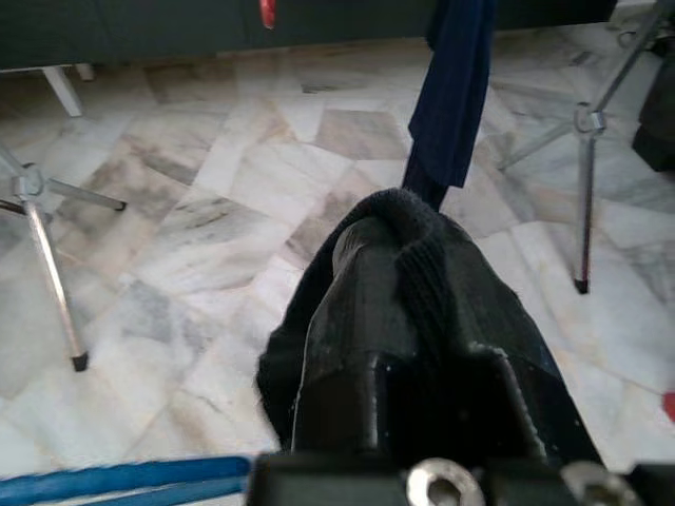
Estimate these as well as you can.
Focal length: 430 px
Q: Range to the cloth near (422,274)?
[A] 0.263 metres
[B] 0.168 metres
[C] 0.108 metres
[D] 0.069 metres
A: D
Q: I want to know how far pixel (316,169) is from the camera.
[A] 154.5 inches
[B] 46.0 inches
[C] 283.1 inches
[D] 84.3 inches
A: B
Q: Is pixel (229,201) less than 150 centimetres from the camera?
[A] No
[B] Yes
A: B
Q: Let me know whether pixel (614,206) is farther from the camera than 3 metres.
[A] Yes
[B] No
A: B
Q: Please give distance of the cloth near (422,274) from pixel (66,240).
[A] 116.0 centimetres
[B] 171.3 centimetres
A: A
